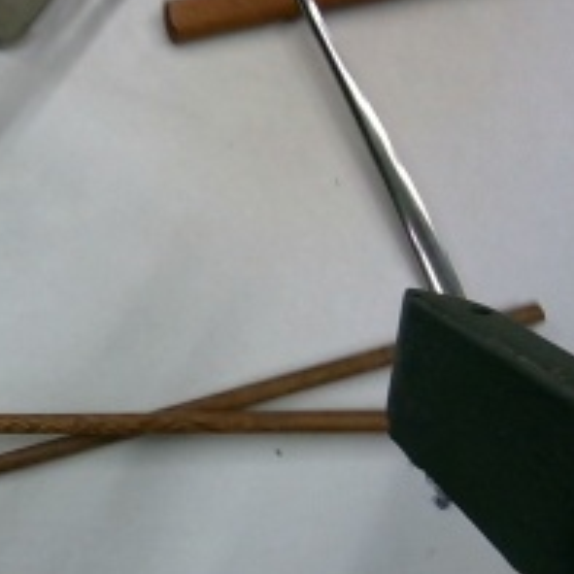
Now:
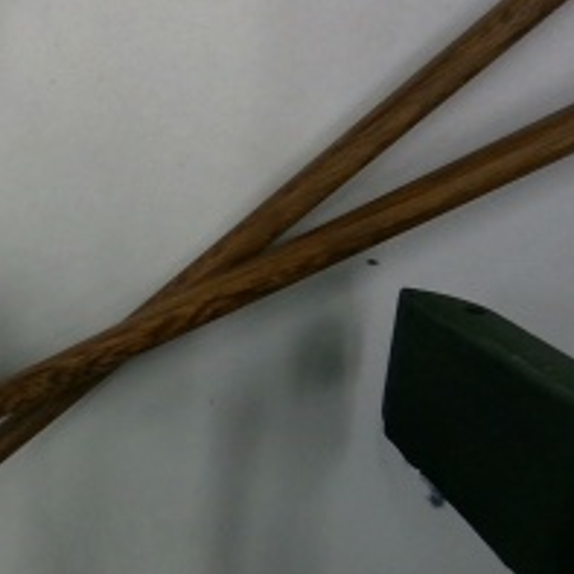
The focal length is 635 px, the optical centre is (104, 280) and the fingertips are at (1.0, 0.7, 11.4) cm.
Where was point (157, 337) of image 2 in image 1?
[145, 427]
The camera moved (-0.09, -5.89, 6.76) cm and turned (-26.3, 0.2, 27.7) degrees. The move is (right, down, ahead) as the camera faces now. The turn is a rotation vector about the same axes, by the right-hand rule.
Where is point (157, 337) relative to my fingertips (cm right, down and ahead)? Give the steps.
Match in image 1: (145, 427)
Lens distortion: small
Corrected for the turn = (145, 427) rotated by (26.3, -0.2, -27.7) degrees = (137, 106)
Disparity in y = 106 − 337 = -231 px
Pixels from centre = 106 − 280 = -174 px
Depth = (focal length × move down − pixels from centre × move ahead) / disparity = (635 × (-5.89) − (-174) × 6.76) / (-231) = (-3740.15 − (-1176.24)) / (-231) = -2563.91 / (-231) = 11.1 cm
Right of the camera = (x − centre x) × depth / focal length = (157 − 104) × 11.1 / 635 = 0.9 cm
Down from the camera = (y − centre y) × depth / focal length = (337 − 280) × 11.1 / 635 = 1.0 cm
Offset = (right, down, depth) − fingertips = (0.9, 1.0, 11.1) − (1.0, 0.7, 11.4) = (-0.1, 0.3, -0.3) cm
Would the fingertips close on that exact spot? yes
